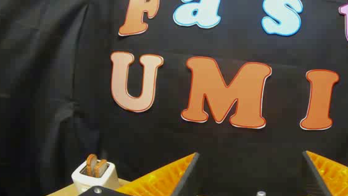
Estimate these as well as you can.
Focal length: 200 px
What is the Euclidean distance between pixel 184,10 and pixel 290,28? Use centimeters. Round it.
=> Close to 47 cm.
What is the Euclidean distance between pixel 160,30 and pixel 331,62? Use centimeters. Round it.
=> Close to 76 cm.
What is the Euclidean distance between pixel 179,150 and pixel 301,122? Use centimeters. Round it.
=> Close to 53 cm.
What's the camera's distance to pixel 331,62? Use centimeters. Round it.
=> It's roughly 62 cm from the lens.
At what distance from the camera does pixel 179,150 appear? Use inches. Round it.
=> Maybe 34 in.
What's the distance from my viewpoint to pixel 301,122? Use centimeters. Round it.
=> It's about 68 cm away.
